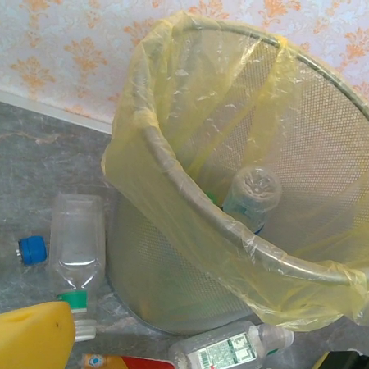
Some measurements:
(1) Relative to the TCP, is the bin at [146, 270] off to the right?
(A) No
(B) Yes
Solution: (A)
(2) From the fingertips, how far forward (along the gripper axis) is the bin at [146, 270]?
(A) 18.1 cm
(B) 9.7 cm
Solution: (A)
